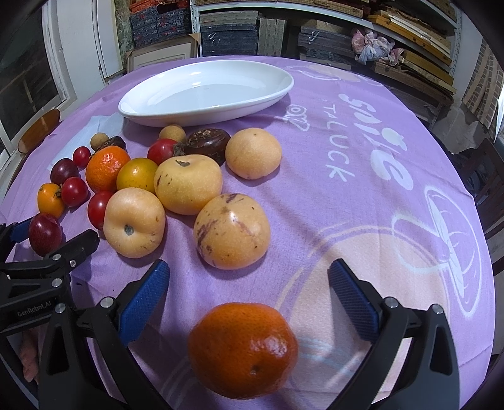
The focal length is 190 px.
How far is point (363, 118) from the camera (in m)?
0.237
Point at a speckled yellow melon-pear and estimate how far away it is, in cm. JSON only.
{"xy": [231, 231], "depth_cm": 9.4}
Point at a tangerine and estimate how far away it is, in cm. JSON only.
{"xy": [243, 348], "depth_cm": 5.6}
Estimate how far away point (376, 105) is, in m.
0.283
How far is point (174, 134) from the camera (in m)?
0.164
